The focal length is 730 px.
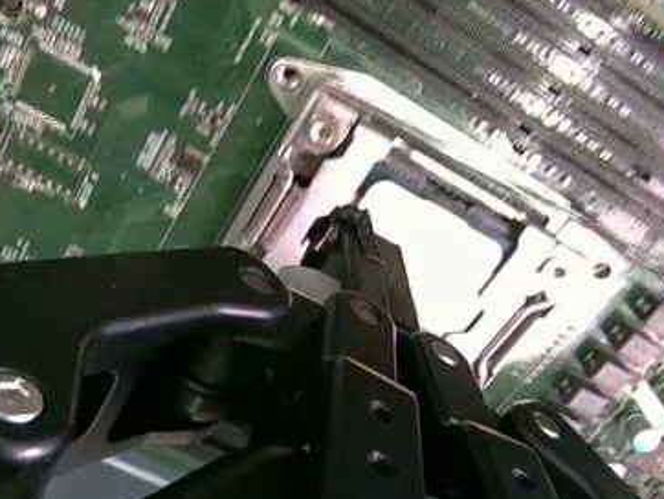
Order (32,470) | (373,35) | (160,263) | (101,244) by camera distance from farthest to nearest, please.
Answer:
(101,244) > (373,35) > (160,263) > (32,470)

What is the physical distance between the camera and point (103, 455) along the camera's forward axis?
100 millimetres

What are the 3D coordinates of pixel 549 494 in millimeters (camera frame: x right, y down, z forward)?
(28, 32, 93)

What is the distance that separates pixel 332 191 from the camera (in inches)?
6.89

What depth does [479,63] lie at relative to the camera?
0.168m

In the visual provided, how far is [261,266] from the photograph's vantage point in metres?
0.120

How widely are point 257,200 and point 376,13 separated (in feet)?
0.165

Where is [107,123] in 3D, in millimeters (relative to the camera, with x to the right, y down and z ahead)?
(-54, -30, 174)

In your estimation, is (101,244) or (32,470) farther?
(101,244)

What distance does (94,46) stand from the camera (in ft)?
0.547

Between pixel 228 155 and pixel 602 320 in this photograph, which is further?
pixel 602 320

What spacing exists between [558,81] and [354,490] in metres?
0.123

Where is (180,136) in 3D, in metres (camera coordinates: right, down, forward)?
(-0.036, -0.027, 0.176)

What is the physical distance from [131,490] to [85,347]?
142 mm

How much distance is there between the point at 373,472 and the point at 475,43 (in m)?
0.113

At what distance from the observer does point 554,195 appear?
0.184 meters

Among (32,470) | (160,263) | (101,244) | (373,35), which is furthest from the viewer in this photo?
(101,244)

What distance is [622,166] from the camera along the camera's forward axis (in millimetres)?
180

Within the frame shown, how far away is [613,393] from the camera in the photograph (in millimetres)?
204

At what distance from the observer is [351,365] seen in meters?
0.101

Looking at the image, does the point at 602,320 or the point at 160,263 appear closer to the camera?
the point at 160,263

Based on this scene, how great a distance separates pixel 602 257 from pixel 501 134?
4.5 cm

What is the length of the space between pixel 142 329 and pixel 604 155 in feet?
0.421
